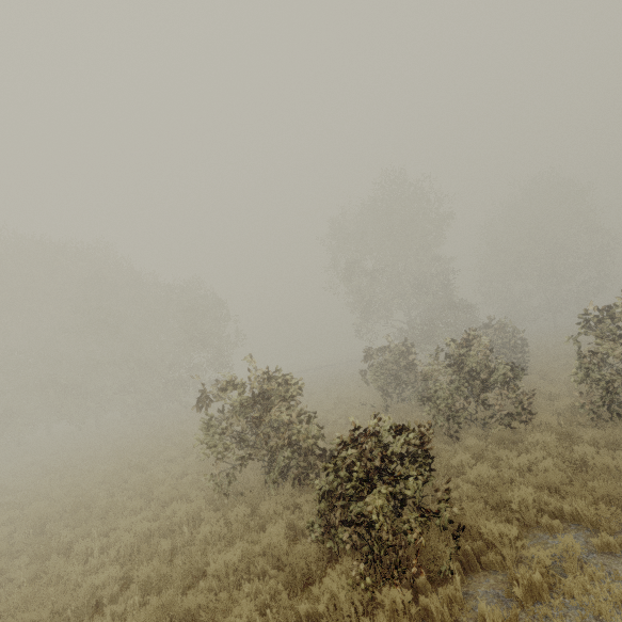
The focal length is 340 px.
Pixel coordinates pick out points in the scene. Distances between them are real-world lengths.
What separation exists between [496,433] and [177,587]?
8.58 meters

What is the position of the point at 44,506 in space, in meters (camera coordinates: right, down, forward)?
(-8.55, 6.25, 10.69)

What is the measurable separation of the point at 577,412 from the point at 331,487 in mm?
9891

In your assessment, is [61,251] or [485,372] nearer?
[485,372]

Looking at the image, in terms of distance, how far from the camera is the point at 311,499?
27.1 feet

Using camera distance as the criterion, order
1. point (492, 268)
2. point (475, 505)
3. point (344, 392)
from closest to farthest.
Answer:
point (475, 505) → point (344, 392) → point (492, 268)

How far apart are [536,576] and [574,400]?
9.16 metres

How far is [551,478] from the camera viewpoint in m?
6.94

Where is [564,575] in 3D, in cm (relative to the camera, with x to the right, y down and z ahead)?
(357, 373, 491)

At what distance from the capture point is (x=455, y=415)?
36.0ft

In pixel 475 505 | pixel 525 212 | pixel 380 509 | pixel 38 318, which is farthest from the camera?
pixel 525 212

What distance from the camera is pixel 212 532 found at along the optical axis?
729 cm

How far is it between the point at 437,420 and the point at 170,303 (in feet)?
83.7

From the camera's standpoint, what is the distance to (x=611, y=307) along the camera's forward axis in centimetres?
932

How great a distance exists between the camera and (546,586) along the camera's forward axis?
454 centimetres

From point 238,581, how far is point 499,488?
5.35 metres

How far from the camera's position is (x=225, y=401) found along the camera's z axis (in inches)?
344

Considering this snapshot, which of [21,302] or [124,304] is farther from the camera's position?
[124,304]

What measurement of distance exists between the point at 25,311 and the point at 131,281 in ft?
25.9

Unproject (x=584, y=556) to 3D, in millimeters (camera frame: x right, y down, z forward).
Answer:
(4068, 3668, 5217)

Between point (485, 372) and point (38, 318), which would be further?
point (38, 318)

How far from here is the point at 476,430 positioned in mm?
10745

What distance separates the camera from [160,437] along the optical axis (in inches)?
787
